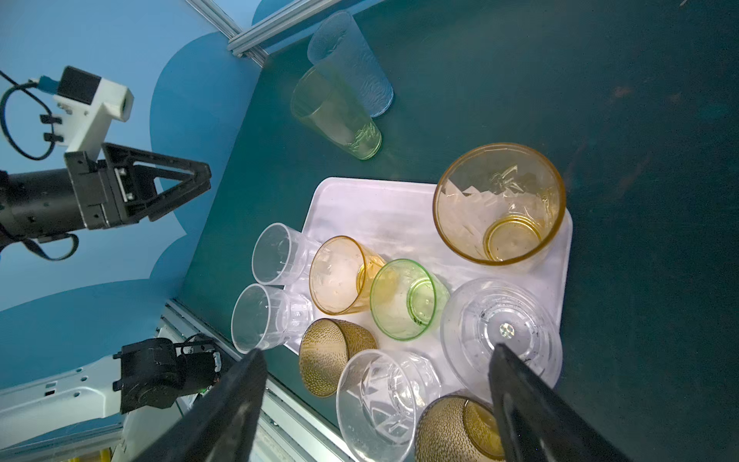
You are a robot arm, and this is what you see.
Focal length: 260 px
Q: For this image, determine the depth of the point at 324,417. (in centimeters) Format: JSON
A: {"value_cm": 35.9}
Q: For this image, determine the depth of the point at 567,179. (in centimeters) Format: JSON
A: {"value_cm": 28.2}
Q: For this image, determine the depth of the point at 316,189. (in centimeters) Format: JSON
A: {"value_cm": 48.0}
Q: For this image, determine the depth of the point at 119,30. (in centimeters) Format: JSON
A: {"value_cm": 58.6}
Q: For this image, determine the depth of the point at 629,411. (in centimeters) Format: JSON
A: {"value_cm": 21.0}
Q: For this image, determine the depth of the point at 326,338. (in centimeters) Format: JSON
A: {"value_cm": 29.7}
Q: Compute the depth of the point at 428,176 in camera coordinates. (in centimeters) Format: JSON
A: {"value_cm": 37.6}
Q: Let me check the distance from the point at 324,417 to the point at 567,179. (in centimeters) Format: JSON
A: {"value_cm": 41.6}
